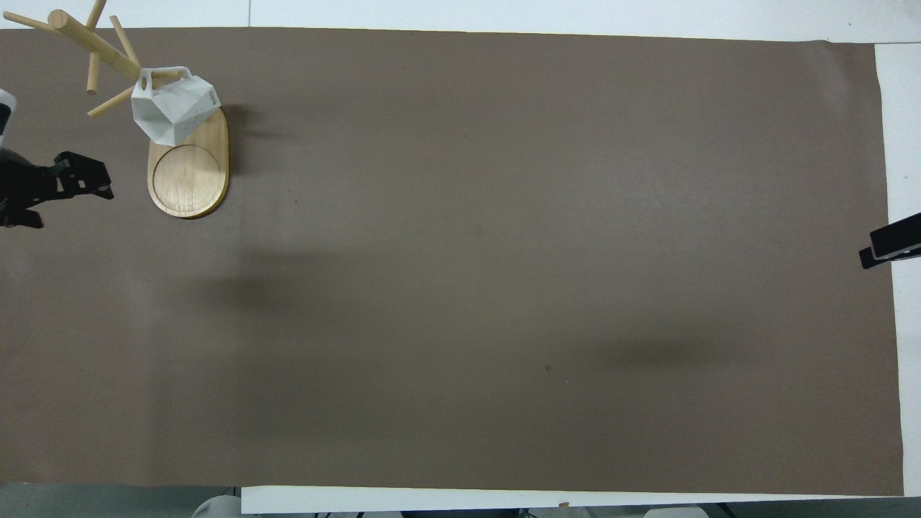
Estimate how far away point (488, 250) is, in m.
0.852
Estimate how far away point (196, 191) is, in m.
0.848
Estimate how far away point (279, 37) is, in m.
0.882
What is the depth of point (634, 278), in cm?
84.7
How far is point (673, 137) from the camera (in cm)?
87.5
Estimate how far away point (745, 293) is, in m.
0.847
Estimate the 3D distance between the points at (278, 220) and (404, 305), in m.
0.265
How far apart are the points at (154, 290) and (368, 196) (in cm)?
39.9
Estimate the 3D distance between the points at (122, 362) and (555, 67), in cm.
90.2
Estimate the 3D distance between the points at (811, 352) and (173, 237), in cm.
111.7
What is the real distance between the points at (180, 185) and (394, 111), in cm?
39.2
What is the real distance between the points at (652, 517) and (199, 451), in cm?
80.5
